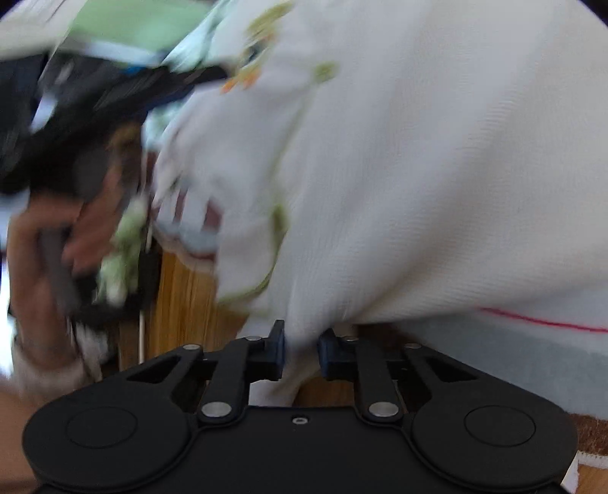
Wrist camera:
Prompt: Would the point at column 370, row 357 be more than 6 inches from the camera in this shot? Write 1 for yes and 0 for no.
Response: 0

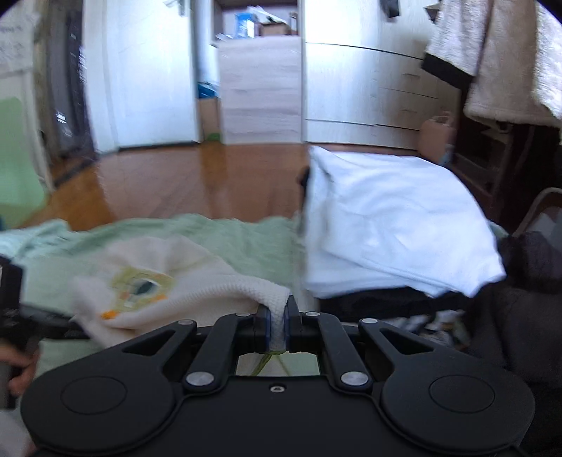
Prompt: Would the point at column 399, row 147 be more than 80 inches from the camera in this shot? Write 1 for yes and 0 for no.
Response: 0

